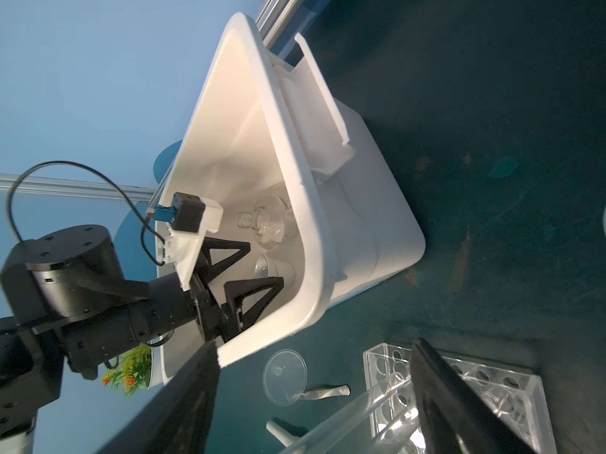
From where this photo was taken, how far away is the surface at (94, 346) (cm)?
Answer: Depth: 24.5 cm.
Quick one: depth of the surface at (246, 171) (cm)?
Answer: About 37.0 cm.
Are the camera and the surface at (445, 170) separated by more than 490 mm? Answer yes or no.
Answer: no
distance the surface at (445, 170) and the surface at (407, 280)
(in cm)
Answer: roughly 10.9 cm
